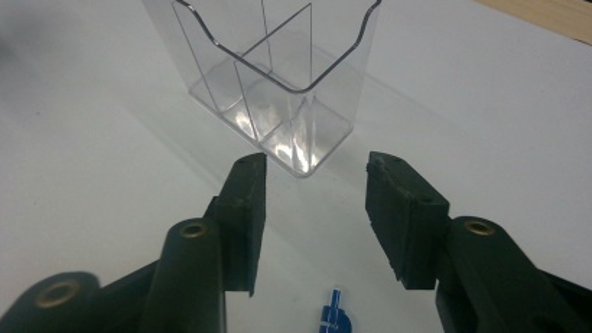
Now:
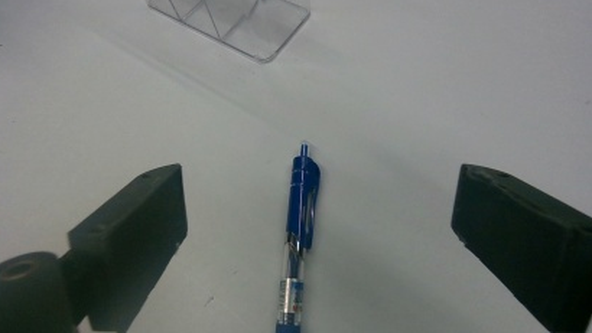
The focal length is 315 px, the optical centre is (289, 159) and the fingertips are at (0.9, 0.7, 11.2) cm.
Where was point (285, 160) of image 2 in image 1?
[313, 301]
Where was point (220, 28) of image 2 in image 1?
[258, 129]
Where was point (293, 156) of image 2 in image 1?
[323, 301]
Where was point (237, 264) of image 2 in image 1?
out of view
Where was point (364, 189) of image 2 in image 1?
out of view
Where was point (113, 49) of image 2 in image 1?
[146, 135]
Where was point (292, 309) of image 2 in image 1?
out of view
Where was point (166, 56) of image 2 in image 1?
[199, 153]
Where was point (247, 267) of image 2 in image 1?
out of view
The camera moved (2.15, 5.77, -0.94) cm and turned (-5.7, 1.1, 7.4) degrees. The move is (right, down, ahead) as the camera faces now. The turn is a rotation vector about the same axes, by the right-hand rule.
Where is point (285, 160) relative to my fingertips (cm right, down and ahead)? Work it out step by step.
Same point in image 1: (313, 301)
Lens distortion: small
With the camera's turn undone = (313, 301) rotated by (5.7, -1.1, -7.4) degrees = (322, 261)
Parallax in y = 261 - 160 = 101 px
Pixels from centre = 261 - 159 = 102 px
Depth = (focal length × move down - pixels from centre × move ahead) / parallax = (315 × 5.77 - 102 × (-0.94)) / 101 = (1817.55 - (-95.88)) / 101 = 1913.43 / 101 = 18.9 cm
Right of the camera = (x - centre x) × depth / focal length = (285 - 289) × 18.9 / 315 = -0.2 cm
Down from the camera = (y - centre y) × depth / focal length = (160 - 159) × 18.9 / 315 = 0.1 cm
Offset = (right, down, depth) - fingertips = (-0.2, 0.1, 18.9) - (0.9, 0.7, 11.2) = (-1.1, -0.6, 7.7) cm
Between the fingers? no
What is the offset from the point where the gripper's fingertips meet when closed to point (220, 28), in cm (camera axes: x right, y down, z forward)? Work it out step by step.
Same point in image 1: (258, 129)
Lens distortion: small
With the camera's turn undone = (258, 129) rotated by (5.7, -1.1, -7.4) degrees = (246, 102)
Parallax in y = 102 - 28 = 74 px
Pixels from centre = 102 - 159 = -57 px
Depth = (focal length × move down - pixels from centre × move ahead) / parallax = (315 × 5.77 - (-57) × (-0.94)) / 74 = (1817.55 - 53.58) / 74 = 1763.97 / 74 = 23.8 cm
Right of the camera = (x - centre x) × depth / focal length = (220 - 289) × 23.8 / 315 = -5.2 cm
Down from the camera = (y - centre y) × depth / focal length = (28 - 159) × 23.8 / 315 = -9.9 cm
Offset = (right, down, depth) - fingertips = (-5.2, -9.9, 23.8) - (0.9, 0.7, 11.2) = (-6.1, -10.6, 12.6) cm
Between the fingers? no
